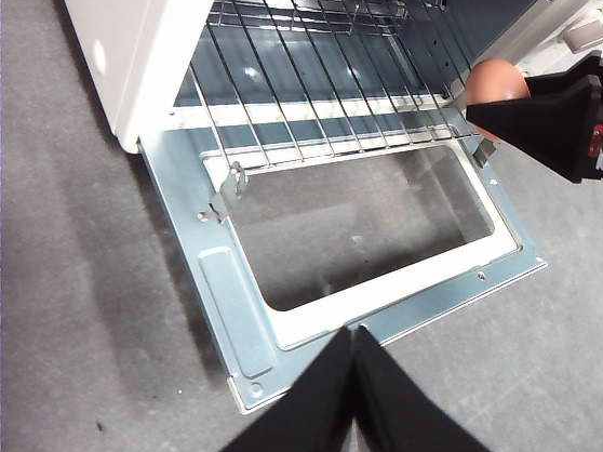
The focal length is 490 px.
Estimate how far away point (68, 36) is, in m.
0.327
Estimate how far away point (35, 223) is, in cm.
26.7
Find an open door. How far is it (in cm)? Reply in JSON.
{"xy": [217, 287], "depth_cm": 26.1}
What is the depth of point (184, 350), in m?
0.279
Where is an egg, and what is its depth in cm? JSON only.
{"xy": [496, 79], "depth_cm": 33.5}
